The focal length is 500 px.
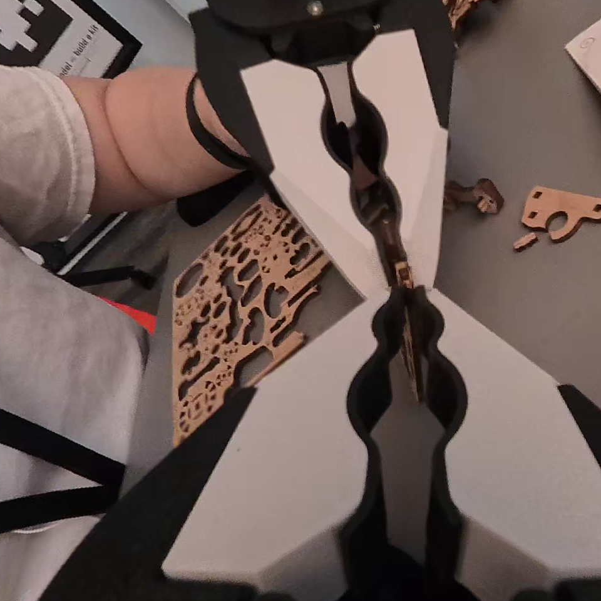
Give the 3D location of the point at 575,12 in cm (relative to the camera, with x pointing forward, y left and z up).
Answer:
(23.4, -13.8, 14.3)

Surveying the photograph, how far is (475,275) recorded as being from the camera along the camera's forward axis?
0.200 metres

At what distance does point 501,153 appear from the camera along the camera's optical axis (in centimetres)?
22.4

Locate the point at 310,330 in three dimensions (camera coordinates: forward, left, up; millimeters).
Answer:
(268, -9, -17)

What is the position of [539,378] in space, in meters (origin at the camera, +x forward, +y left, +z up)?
(0.087, -0.046, -0.015)

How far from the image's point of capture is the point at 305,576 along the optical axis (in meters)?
0.066

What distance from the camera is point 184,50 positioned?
8.848 ft

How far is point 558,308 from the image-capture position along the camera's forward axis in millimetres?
162

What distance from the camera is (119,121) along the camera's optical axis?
0.412 metres

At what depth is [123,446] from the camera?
1.176 feet

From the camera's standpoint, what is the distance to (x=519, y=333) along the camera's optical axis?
6.66 inches

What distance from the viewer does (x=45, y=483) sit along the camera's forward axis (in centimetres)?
32.0
